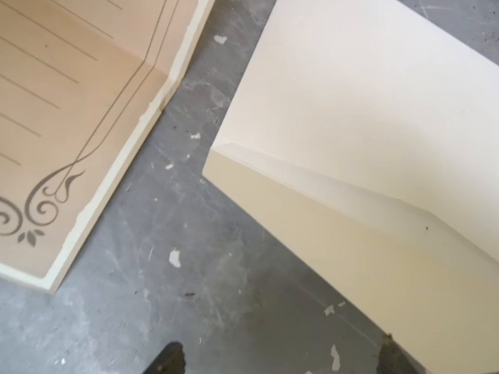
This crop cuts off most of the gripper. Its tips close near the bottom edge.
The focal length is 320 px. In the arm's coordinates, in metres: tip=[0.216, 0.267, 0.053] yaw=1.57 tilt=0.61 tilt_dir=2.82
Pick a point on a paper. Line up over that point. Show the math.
Paper: at (418, 172)
Going straight down, the gripper lands at: (253, 313)
Offset right in the picture ≈ 0.087 m
Offset up in the picture ≈ 0.063 m
Picture right, in the arm's axes = (cos(yaw), sin(yaw)) = (cos(1.57), sin(1.57)) = (0.001, 1.000)
Picture up, in the arm's axes = (-sin(yaw), cos(yaw)) = (-1.000, 0.001)
Move = offset right × picture right + offset up × picture up = 0.087 × (0.001, 1.000) + 0.063 × (-1.000, 0.001) = (-0.063, 0.087) m
Target = tip + move = (0.216, 0.267) + (-0.063, 0.087) = (0.153, 0.354) m
Distance to move = √((-0.063)² + 0.087²) = 0.107 m
Lined up already (within 0.02 m)? 0.107 ≥ 0.02, so no
